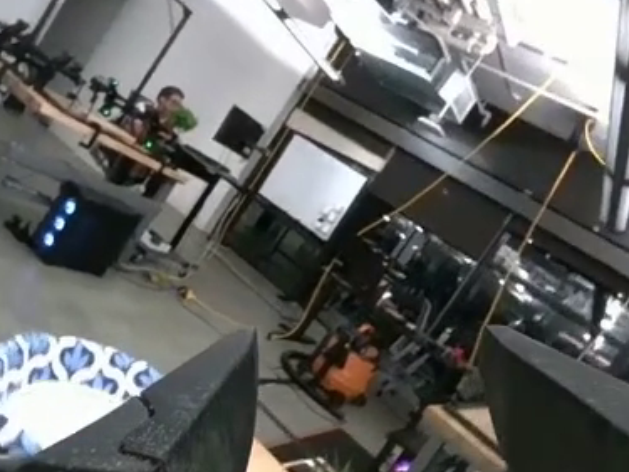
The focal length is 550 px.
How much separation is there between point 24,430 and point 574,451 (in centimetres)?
28.8

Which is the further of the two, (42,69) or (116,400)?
(42,69)

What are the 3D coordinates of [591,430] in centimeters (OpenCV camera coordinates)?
(3.6, 2.5, 6.9)

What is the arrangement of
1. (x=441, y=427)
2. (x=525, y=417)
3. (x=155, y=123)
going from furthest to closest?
(x=155, y=123) → (x=441, y=427) → (x=525, y=417)

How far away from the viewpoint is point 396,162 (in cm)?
545.0

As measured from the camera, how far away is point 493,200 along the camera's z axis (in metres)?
5.15

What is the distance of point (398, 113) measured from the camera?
217.07 inches

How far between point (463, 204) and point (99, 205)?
325.2 centimetres

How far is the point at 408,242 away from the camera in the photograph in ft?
17.13

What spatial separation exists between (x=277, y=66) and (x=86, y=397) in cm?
551.0

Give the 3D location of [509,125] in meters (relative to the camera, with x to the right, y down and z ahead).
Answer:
(1.878, -1.064, 5.242)

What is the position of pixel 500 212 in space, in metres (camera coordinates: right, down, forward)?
(1.765, -0.220, 5.124)

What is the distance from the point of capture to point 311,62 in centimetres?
570.1

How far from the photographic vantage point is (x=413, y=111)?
5484mm

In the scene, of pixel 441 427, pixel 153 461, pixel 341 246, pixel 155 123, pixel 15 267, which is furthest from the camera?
pixel 341 246

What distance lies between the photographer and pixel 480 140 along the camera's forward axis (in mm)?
5309

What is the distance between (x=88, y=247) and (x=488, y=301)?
11.356ft

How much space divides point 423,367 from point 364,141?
7.532 feet

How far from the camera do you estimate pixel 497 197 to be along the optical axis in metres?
5.15

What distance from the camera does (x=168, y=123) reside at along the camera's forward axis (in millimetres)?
4491

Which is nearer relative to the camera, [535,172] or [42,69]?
[42,69]

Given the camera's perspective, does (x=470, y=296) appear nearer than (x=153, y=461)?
No

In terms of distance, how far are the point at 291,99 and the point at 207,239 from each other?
5.598ft
